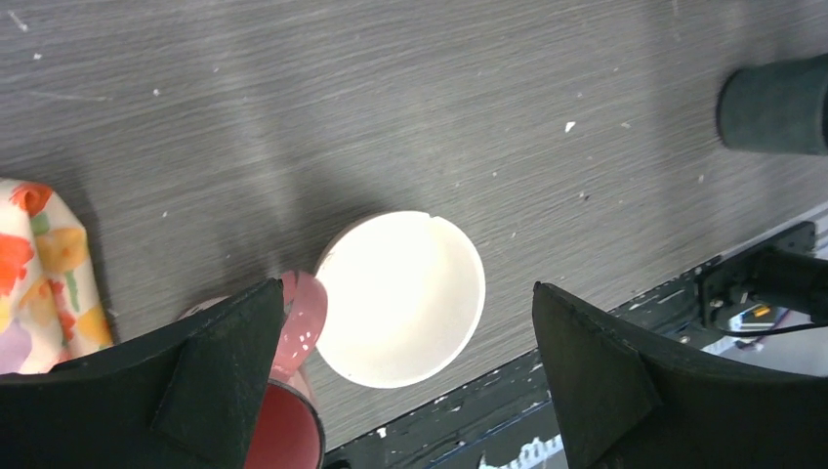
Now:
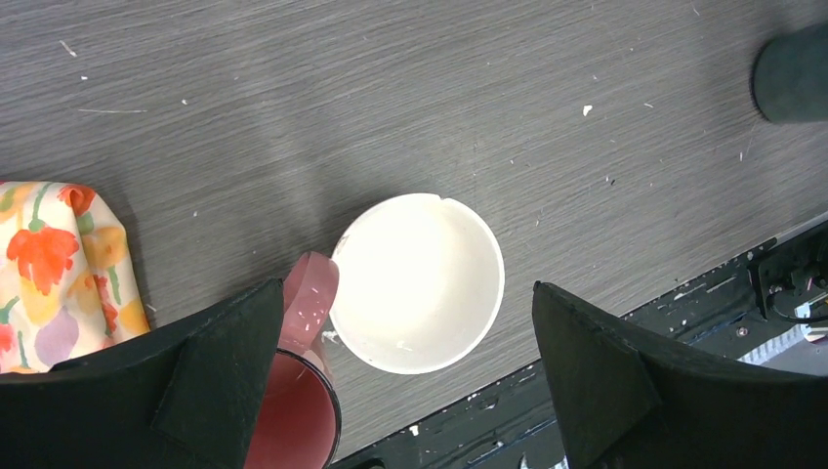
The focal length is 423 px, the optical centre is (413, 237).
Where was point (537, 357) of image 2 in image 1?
[504, 362]
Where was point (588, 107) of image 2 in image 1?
[571, 124]
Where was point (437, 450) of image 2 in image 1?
[403, 451]
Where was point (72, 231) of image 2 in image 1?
[27, 236]
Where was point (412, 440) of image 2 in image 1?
[379, 441]
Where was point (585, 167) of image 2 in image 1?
[562, 182]
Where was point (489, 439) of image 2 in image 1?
[452, 439]
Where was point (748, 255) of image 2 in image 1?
[696, 270]
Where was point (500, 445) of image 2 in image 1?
[462, 444]
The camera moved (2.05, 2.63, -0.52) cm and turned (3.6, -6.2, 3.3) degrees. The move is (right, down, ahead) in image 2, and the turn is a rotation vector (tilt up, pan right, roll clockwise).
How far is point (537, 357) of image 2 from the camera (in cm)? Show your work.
Same point in image 1: (504, 362)
Lens distortion: small
Without the rotation = (504, 362) rotated by (-3.6, 6.2, -3.3) degrees = (564, 389)
Disparity in y = 389 - 357 = 32 px
Pixels from centre = 389 - 237 = 152 px
Depth = (focal length * move down - pixels from centre * move ahead) / disparity = (423 * 2.63 - 152 * (-0.52)) / 32 = (1112.49 - (-79.04)) / 32 = 1191.53 / 32 = 37.2 cm
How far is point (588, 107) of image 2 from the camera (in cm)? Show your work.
Same point in image 1: (571, 124)
Lens distortion: small
Without the rotation = (571, 124) rotated by (-3.6, 6.2, -3.3) degrees = (616, 137)
Disparity in y = 137 - 107 = 30 px
Pixels from centre = 137 - 237 = -100 px
Depth = (focal length * move down - pixels from centre * move ahead) / disparity = (423 * 2.63 - (-100) * (-0.52)) / 30 = (1112.49 - 52) / 30 = 1060.49 / 30 = 35.3 cm
